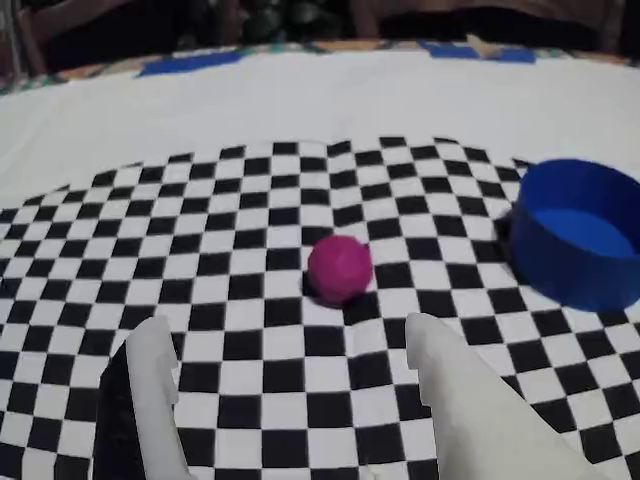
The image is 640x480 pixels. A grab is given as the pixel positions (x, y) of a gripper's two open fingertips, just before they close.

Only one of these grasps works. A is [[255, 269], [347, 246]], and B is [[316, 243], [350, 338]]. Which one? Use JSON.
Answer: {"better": "B", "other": "slips"}

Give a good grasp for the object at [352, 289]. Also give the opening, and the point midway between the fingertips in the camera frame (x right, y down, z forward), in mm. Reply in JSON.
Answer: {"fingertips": [[287, 285], [391, 284]], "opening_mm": 53, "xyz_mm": [-10, 25, 284]}

